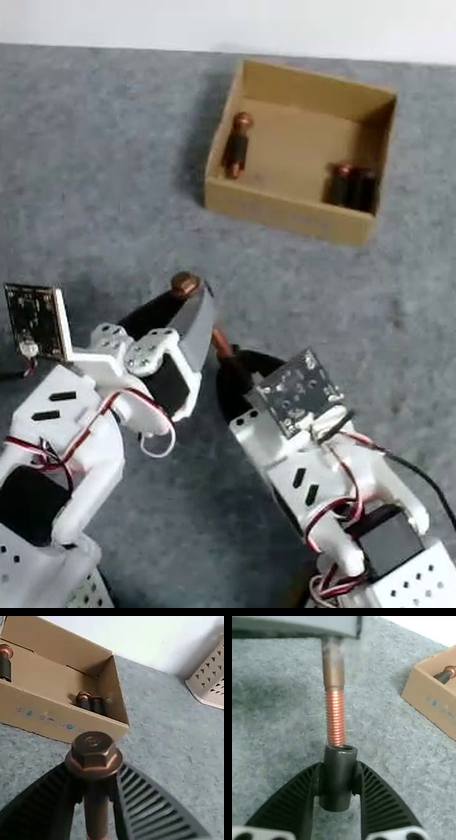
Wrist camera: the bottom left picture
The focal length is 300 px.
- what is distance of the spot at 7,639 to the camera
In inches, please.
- Approximately 15.2in.
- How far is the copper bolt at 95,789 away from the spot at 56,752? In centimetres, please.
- Approximately 20.5cm.
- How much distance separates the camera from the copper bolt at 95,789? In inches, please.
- Approximately 4.5in.
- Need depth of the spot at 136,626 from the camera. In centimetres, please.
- Approximately 51.6cm.
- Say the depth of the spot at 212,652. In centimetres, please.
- Approximately 60.9cm.
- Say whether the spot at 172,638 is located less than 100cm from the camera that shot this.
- Yes.
